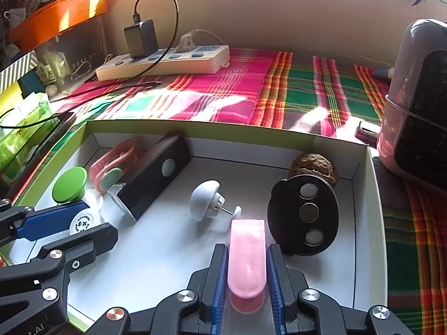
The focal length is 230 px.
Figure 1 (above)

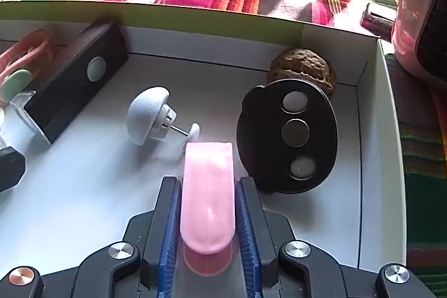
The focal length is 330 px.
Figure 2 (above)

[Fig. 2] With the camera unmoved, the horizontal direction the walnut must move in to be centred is left.
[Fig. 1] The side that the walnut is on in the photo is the right.
